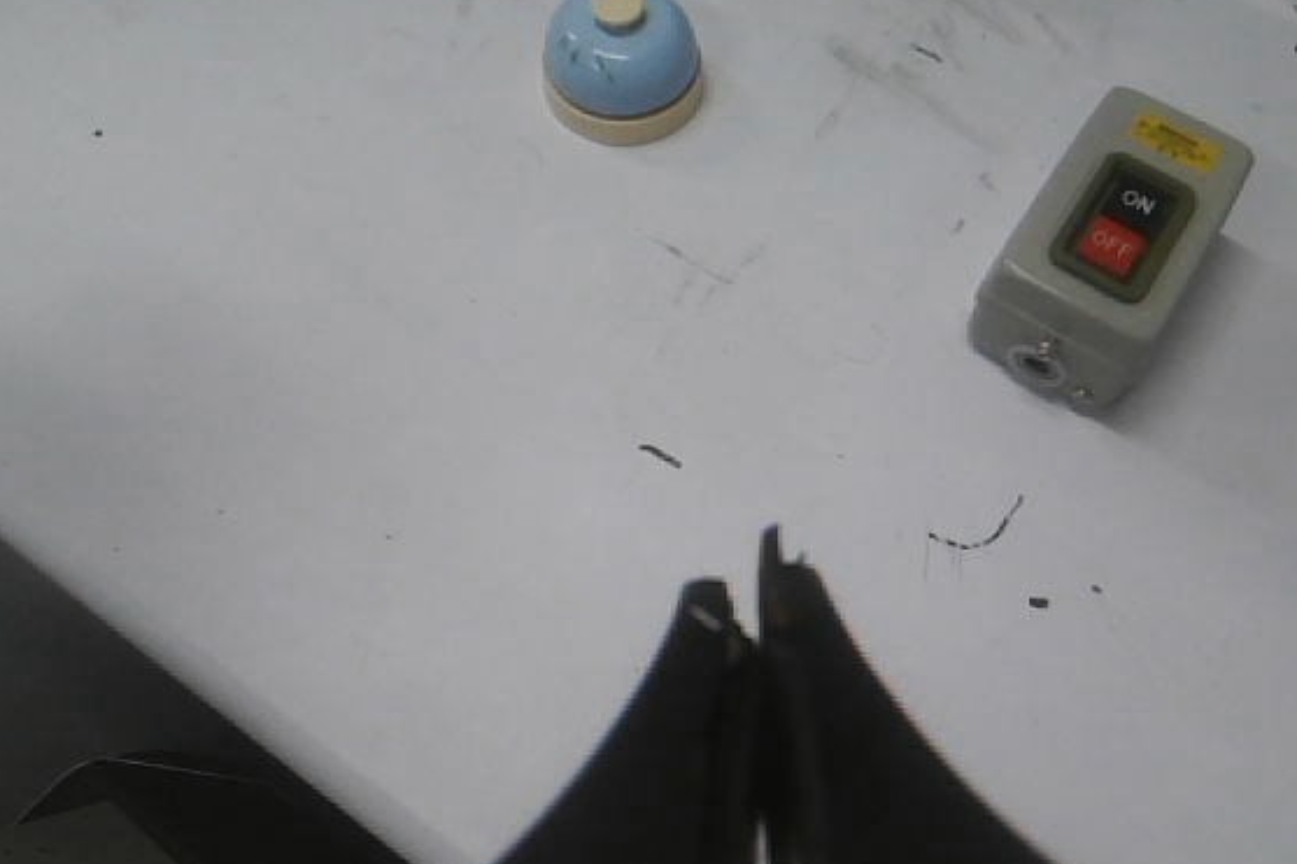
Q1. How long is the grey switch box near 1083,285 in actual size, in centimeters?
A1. Roughly 10.7 cm

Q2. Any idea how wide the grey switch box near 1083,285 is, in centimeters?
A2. Roughly 5.5 cm

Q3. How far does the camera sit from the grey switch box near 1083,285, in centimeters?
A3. Roughly 36.4 cm

